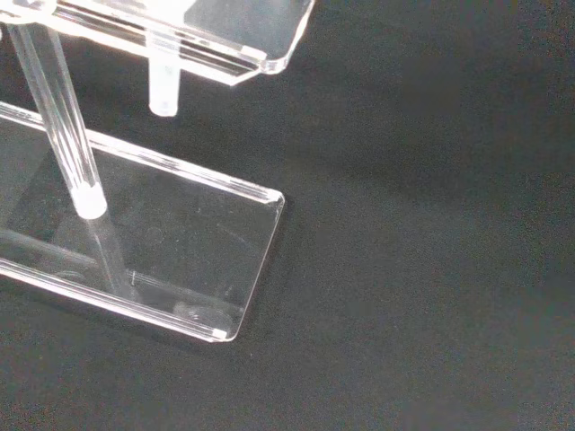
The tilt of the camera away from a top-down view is 32°.
